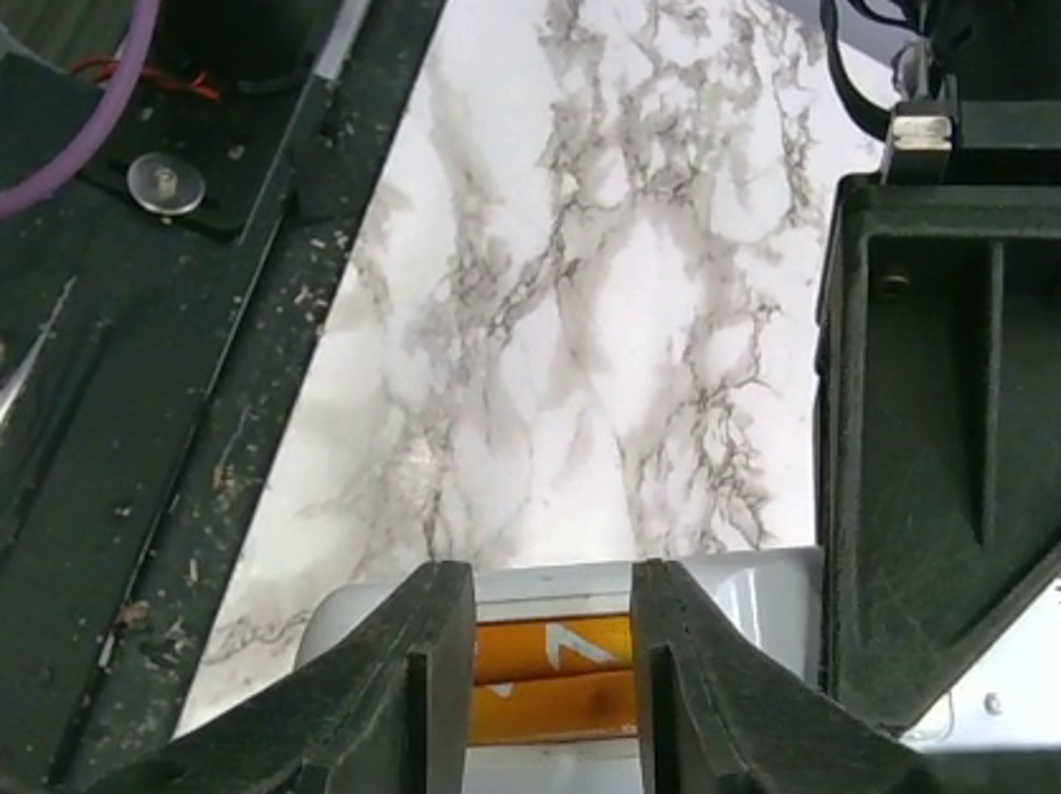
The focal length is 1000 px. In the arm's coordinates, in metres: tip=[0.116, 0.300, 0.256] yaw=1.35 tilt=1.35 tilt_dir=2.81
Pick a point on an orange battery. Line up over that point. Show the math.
Orange battery: pixel (526, 650)
Spot straight below the gripper: (501, 623)
Gap right in the image ≈ 0.004 m
Gap up in the image ≈ -0.005 m
Image right, in the arm's axes = (cos(yaw), sin(yaw)) = (cos(1.35), sin(1.35)) = (0.219, 0.976)
Image up, in the arm's axes = (-sin(yaw), cos(yaw)) = (-0.976, 0.219)
Move = gap right × image right + gap up × image up = 0.004 × (0.219, 0.976) + (-0.005) × (-0.976, 0.219) = (0.006, 0.003) m
New position = tip + move = (0.116, 0.300) + (0.006, 0.003) = (0.122, 0.303) m
Length of the move = √(0.006² + 0.003²) = 0.007 m
Lined up before moving (within 0.02 m)? 0.007 < 0.02, so yes
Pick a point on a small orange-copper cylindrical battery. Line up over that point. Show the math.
Small orange-copper cylindrical battery: pixel (590, 703)
Spot straight below the gripper: (501, 623)
Gap right in the image ≈ 0.013 m
Gap up in the image ≈ -0.013 m
Image right, in the arm's axes = (cos(yaw), sin(yaw)) = (cos(1.35), sin(1.35)) = (0.219, 0.976)
Image up, in the arm's axes = (-sin(yaw), cos(yaw)) = (-0.976, 0.219)
Move = gap right × image right + gap up × image up = 0.013 × (0.219, 0.976) + (-0.013) × (-0.976, 0.219) = (0.016, 0.010) m
New position = tip + move = (0.116, 0.300) + (0.016, 0.010) = (0.132, 0.310) m
Length of the move = √(0.016² + 0.010²) = 0.019 m
Lined up before moving (within 0.02 m)? 0.019 < 0.02, so yes
